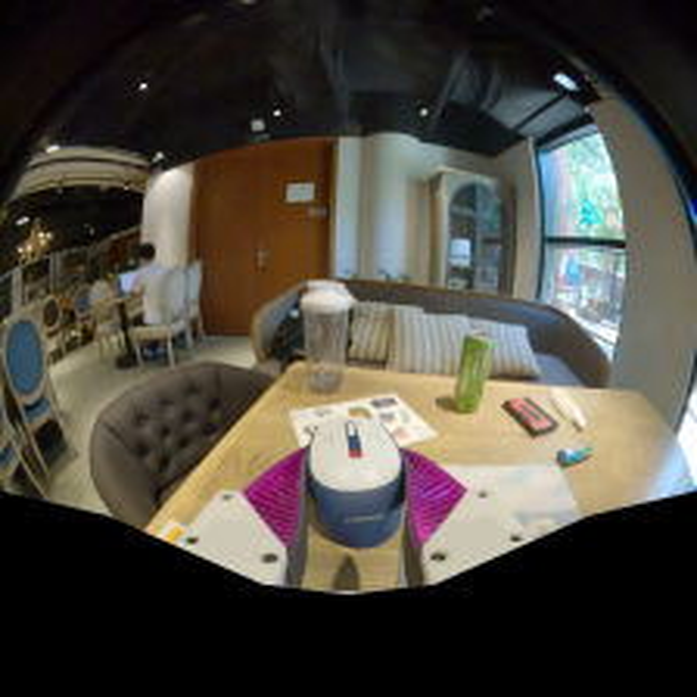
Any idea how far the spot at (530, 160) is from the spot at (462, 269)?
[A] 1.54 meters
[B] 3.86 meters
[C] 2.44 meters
[A]

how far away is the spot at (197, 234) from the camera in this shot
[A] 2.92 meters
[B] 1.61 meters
[A]

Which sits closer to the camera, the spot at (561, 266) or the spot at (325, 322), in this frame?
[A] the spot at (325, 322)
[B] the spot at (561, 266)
[A]

